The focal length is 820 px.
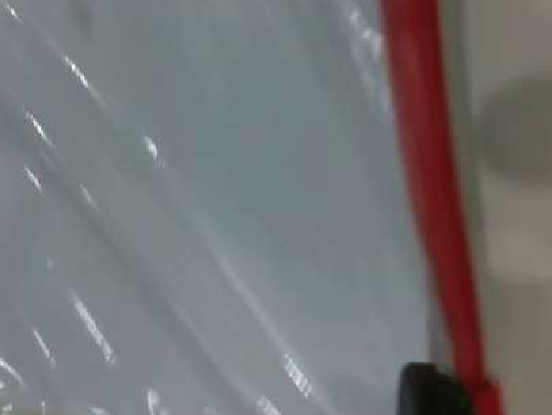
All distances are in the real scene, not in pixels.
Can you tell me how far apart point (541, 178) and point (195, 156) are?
93 mm

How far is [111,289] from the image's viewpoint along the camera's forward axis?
0.24 metres

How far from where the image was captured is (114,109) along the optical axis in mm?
240

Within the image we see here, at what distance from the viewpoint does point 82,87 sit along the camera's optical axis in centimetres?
24.2

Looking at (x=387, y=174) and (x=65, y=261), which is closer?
(x=387, y=174)

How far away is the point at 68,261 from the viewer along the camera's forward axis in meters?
0.25

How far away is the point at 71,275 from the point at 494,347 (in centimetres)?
12.2

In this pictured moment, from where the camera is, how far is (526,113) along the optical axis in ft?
0.71

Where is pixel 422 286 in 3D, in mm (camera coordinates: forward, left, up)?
(208, -36, -20)

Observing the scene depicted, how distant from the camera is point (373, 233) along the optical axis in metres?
0.22

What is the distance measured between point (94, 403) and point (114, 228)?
0.05 metres

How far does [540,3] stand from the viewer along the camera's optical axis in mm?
215

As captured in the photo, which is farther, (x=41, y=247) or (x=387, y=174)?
(x=41, y=247)

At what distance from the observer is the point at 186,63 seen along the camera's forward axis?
0.768ft

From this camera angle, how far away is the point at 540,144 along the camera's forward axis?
21.6 cm

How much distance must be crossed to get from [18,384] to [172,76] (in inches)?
4.19

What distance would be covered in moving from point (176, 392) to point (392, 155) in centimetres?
9.4

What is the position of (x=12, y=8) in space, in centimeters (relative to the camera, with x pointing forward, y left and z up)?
(24.6, 7.9, 6.0)

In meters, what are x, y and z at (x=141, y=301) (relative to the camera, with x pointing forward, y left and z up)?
(0.242, 0.040, -0.028)

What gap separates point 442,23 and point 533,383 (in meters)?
0.10
